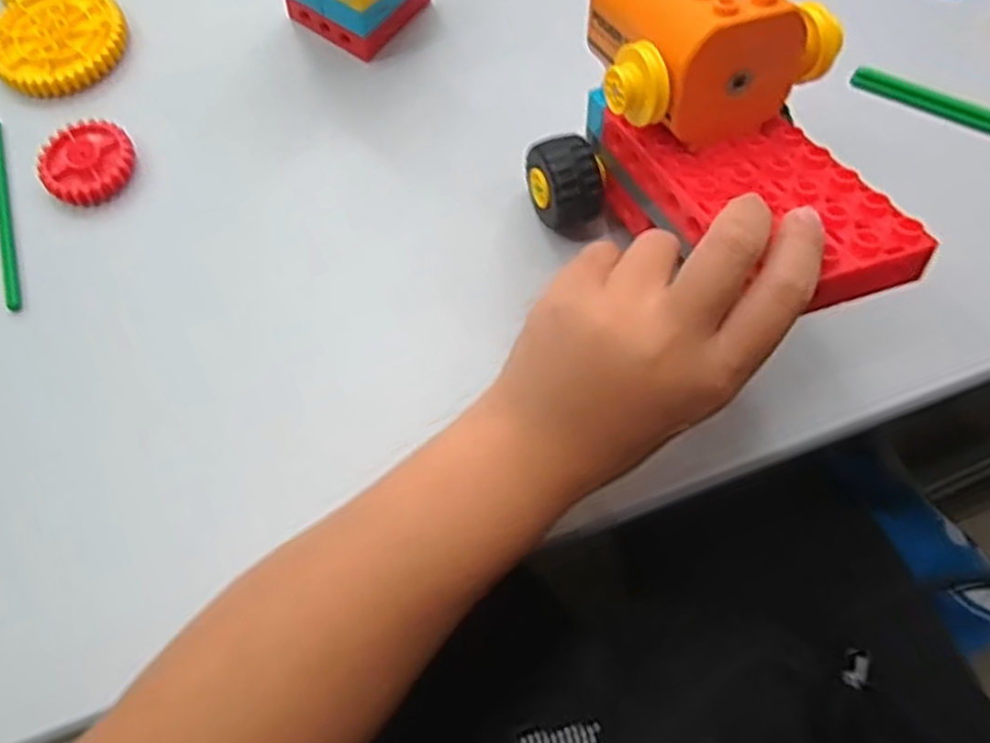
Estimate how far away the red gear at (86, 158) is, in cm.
40.1
